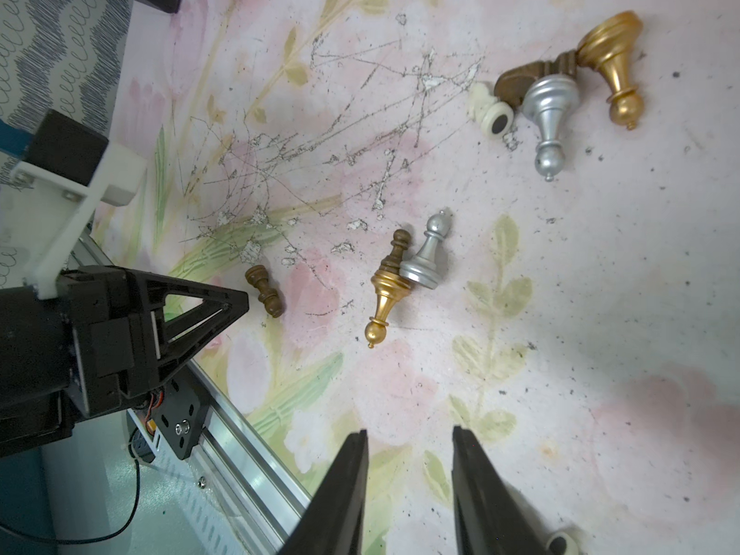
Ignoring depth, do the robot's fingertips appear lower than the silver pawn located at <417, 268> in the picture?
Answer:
Yes.
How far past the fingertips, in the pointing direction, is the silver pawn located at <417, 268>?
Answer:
Around 8.9 centimetres.
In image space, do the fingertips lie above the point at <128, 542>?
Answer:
Yes.
